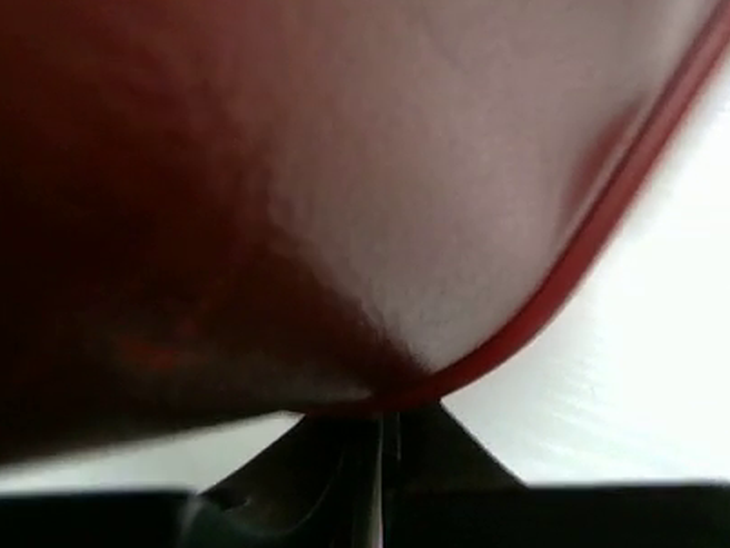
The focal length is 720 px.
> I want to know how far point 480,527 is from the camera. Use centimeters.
The depth is 3 centimeters.
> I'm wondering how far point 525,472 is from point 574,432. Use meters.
It comes to 0.19 meters.
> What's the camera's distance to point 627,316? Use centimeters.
That's 21 centimeters.
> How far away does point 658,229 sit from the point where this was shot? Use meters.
I'd estimate 0.21 meters.
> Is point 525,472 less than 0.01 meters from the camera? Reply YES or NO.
NO.
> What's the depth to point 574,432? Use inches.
It's roughly 8 inches from the lens.
